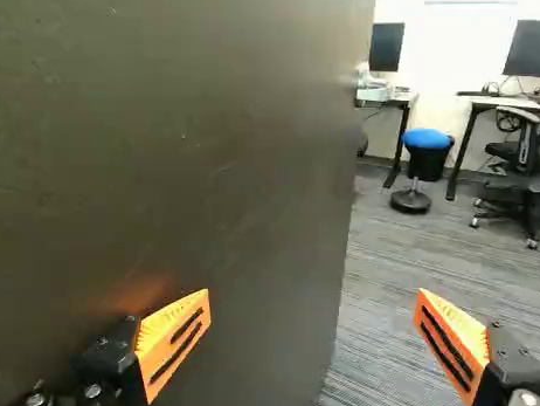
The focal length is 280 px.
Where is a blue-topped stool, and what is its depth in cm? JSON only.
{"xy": [427, 145], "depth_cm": 189.1}
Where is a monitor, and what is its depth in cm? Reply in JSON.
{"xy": [385, 34], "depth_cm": 235.1}
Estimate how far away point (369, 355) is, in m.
1.169
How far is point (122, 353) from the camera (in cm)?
11.9
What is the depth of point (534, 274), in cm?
160.2
